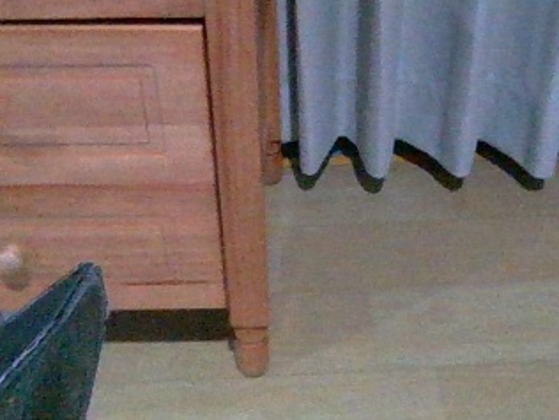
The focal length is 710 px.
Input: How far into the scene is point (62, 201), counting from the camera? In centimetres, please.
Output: 61.9 centimetres.
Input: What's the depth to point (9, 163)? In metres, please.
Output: 0.597 metres.
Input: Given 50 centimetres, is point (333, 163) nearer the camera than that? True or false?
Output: False.
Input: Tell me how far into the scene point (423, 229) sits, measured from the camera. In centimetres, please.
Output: 101.4 centimetres.
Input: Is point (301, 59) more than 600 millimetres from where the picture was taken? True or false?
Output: True.
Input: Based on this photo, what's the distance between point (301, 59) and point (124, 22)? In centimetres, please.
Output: 36.9 centimetres.
